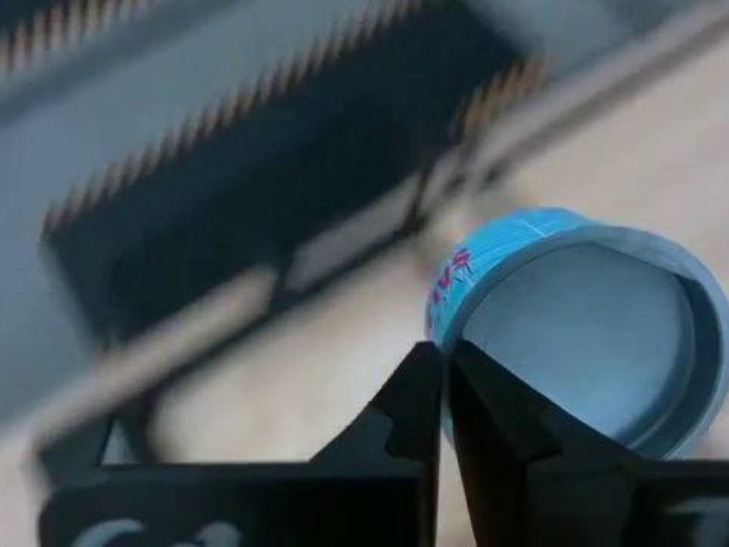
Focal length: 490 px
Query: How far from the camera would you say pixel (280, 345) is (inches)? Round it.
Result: Maybe 16 in.
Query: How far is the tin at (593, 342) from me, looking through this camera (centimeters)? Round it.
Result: Depth: 12 cm.
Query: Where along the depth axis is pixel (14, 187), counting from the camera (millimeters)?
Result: Estimated at 1347 mm.
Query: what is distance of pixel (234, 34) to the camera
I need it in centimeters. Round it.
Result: It's about 143 cm away.
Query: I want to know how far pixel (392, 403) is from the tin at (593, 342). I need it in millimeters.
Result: 68 mm
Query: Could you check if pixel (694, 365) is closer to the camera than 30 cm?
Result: Yes.
